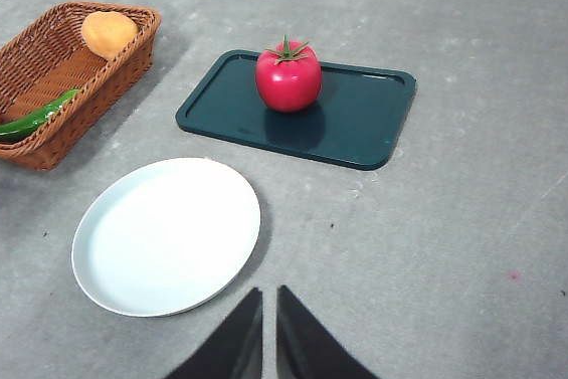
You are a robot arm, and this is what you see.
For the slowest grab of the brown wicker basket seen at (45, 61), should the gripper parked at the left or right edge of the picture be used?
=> Right
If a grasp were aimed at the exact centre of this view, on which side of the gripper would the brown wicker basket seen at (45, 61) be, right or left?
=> Left
